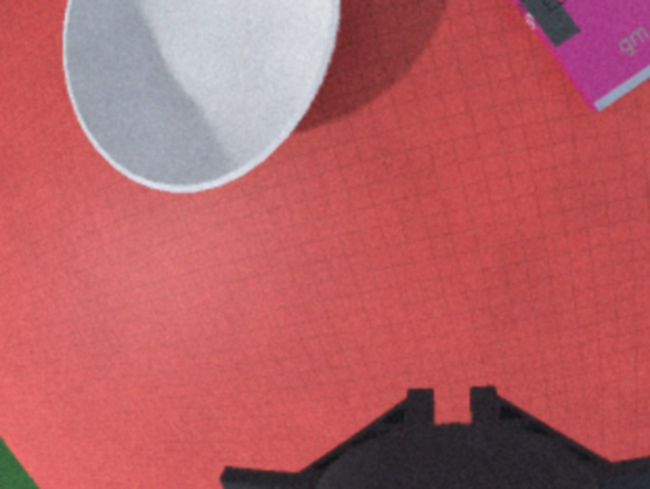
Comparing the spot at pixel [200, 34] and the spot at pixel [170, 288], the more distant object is the spot at pixel [170, 288].
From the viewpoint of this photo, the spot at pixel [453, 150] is 205 millimeters away.
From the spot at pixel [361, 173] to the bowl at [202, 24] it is 118 millimeters.
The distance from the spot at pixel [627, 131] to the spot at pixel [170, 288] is 281 millimeters.
